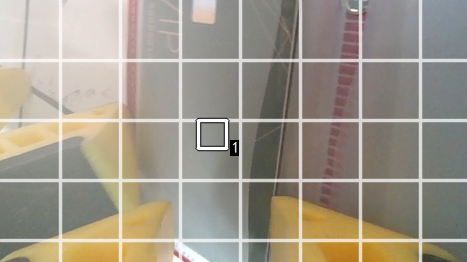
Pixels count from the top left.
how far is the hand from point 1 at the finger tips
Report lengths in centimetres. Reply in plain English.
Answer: I estimate 2.3 cm.
